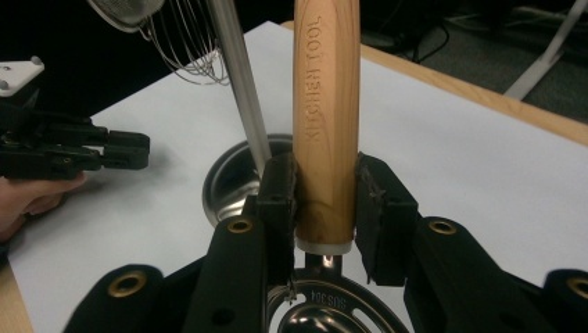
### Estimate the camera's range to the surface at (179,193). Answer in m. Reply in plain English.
It's roughly 0.335 meters from the lens.

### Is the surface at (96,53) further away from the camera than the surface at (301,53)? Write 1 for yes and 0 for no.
1

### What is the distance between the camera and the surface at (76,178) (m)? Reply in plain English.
I'd say 0.285 meters.

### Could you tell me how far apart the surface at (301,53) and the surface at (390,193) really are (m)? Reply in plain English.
Roughly 0.053 meters.

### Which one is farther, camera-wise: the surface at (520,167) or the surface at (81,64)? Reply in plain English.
The surface at (81,64) is further away.

